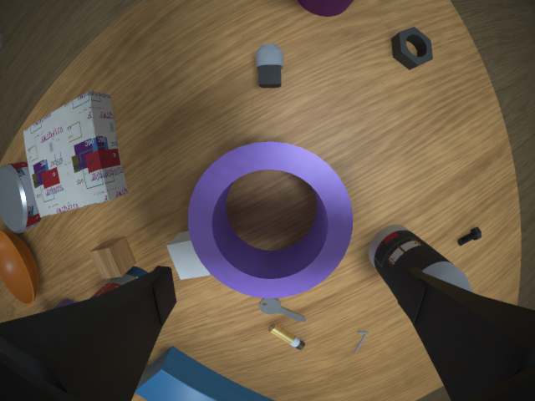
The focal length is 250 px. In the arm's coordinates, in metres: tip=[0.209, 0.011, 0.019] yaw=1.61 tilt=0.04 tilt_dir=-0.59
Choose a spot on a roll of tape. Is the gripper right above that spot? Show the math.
Roll of tape: pixel (253, 261)
Where the gripper would land: (285, 216)
Error right in the picture ≈ -0.024 m
Error up in the picture ≈ -0.029 m
Picture right, in the arm's axes = (cos(yaw), sin(yaw)) = (cos(1.61), sin(1.61)) = (-0.039, 0.999)
Picture up, in the arm's axes = (-sin(yaw), cos(yaw)) = (-0.999, -0.039)
Move = error right × picture right + error up × picture up = -0.024 × (-0.039, 0.999) + (-0.029) × (-0.999, -0.039) = (0.030, -0.023) m
Goal = tip + move = (0.209, 0.011) + (0.030, -0.023) = (0.239, -0.012) m
Length of the move = √(0.030² + (-0.023)²) = 0.038 m
Lined up (within 0.02 m)? 0.038 ≥ 0.02, so no
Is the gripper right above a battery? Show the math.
Battery: pixel (286, 337)
Where the gripper would land: (285, 216)
Error right in the picture ≈ 0.006 m
Error up in the picture ≈ -0.125 m
Picture right, in the arm's axes = (cos(yaw), sin(yaw)) = (cos(1.61), sin(1.61)) = (-0.039, 0.999)
Picture up, in the arm's axes = (-sin(yaw), cos(yaw)) = (-0.999, -0.039)
Move = error right × picture right + error up × picture up = 0.006 × (-0.039, 0.999) + (-0.125) × (-0.999, -0.039) = (0.125, 0.011) m
Goal = tip + move = (0.209, 0.011) + (0.125, 0.011) = (0.334, 0.022) m
Length of the move = √(0.125² + 0.011²) = 0.125 m
Lined up (within 0.02 m)? 0.125 ≥ 0.02, so no
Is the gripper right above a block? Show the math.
Block: pixel (185, 257)
Where the gripper would land: (285, 216)
Error right in the picture ≈ -0.078 m
Error up in the picture ≈ -0.028 m
Picture right, in the arm's axes = (cos(yaw), sin(yaw)) = (cos(1.61), sin(1.61)) = (-0.039, 0.999)
Picture up, in the arm's axes = (-sin(yaw), cos(yaw)) = (-0.999, -0.039)
Move = error right × picture right + error up × picture up = -0.078 × (-0.039, 0.999) + (-0.028) × (-0.999, -0.039) = (0.031, -0.077) m
Goal = tip + move = (0.209, 0.011) + (0.031, -0.077) = (0.240, -0.066) m
Length of the move = √(0.031² + (-0.077)²) = 0.083 m
Lined up (within 0.02 m)? 0.083 ≥ 0.02, so no
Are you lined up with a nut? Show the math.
Nut: pixel (419, 45)
Where the gripper would land: (285, 216)
Error right in the picture ≈ 0.115 m
Error up in the picture ≈ 0.158 m
Picture right, in the arm's axes = (cos(yaw), sin(yaw)) = (cos(1.61), sin(1.61)) = (-0.039, 0.999)
Picture up, in the arm's axes = (-sin(yaw), cos(yaw)) = (-0.999, -0.039)
Move = error right × picture right + error up × picture up = 0.115 × (-0.039, 0.999) + 0.158 × (-0.999, -0.039) = (-0.162, 0.109) m
Goal = tip + move = (0.209, 0.011) + (-0.162, 0.109) = (0.047, 0.120) m
Length of the move = √((-0.162)² + 0.109²) = 0.195 m
Lined up (within 0.02 m)? 0.195 ≥ 0.02, so no
